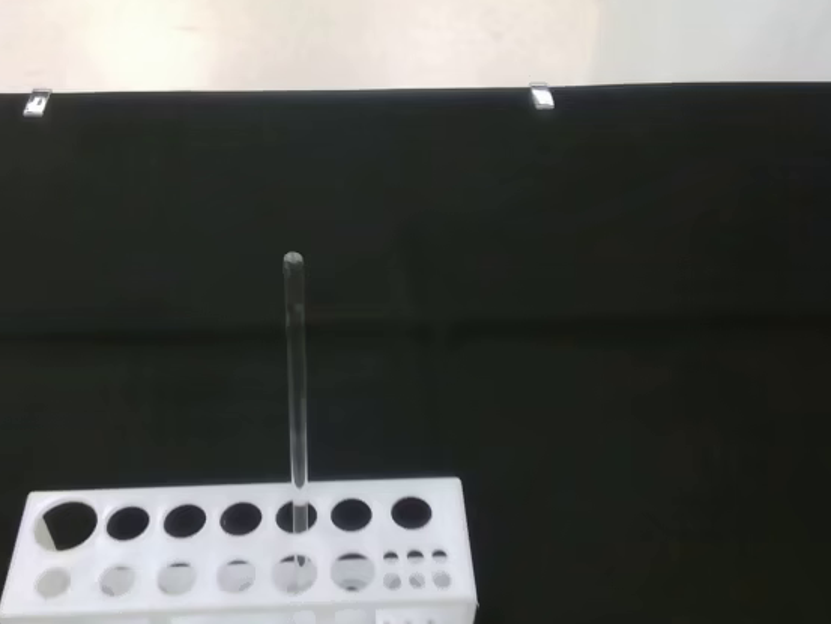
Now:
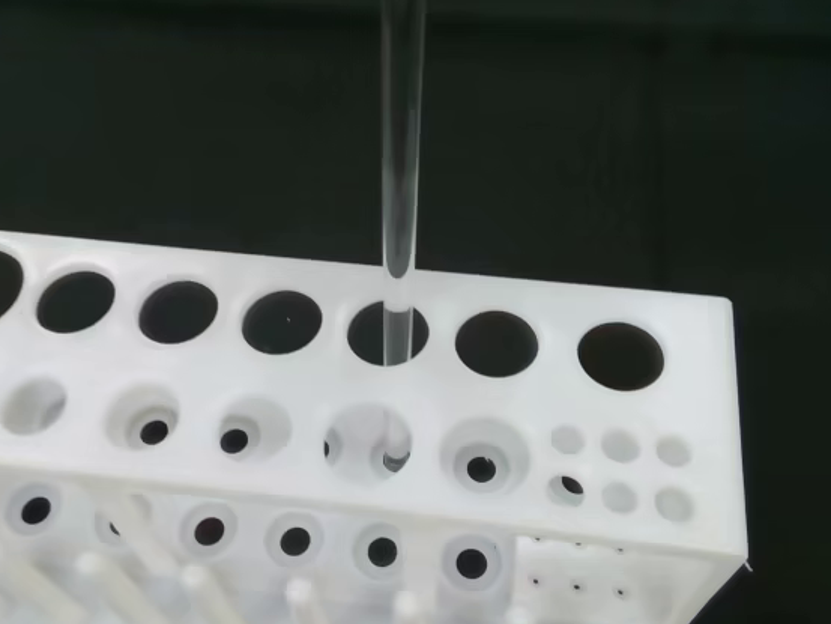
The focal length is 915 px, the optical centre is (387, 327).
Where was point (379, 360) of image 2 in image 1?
[292, 531]
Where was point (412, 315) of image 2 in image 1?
[307, 506]
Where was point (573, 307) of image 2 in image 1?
[386, 491]
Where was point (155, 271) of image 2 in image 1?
[168, 501]
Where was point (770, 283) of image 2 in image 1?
[499, 462]
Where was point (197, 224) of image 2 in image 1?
[157, 468]
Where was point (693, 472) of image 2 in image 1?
[449, 564]
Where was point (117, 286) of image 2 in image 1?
[149, 512]
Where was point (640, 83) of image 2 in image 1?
[416, 350]
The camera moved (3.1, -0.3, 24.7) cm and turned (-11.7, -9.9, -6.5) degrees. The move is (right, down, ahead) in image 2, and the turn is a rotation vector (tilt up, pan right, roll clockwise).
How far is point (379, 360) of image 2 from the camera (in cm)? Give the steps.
Same point in image 1: (292, 531)
Lens distortion: small
Corrected for the turn = (292, 531) rotated by (11.7, 9.9, 6.5) degrees = (440, 338)
Parallax in x = 440 - 379 = 61 px
Pixels from centre = 440 - 387 = 53 px
Depth = (focal length * move right - pixels from centre * move ahead) / parallax = (915 * 3.1 - 53 * 24.7) / 61 = (2836.5 - 1309.1) / 61 = 1527.4 / 61 = 25.0 cm
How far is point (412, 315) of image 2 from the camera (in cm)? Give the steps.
Same point in image 1: (307, 506)
Lens distortion: small
Corrected for the turn = (307, 506) rotated by (11.7, 9.9, 6.5) degrees = (457, 316)
Parallax in x = 457 - 412 = 45 px
Pixels from centre = 457 - 387 = 70 px
Depth = (focal length * move right - pixels from centre * move ahead) / parallax = (915 * 3.1 - 70 * 24.7) / 45 = (2836.5 - 1729) / 45 = 1107.5 / 45 = 24.6 cm
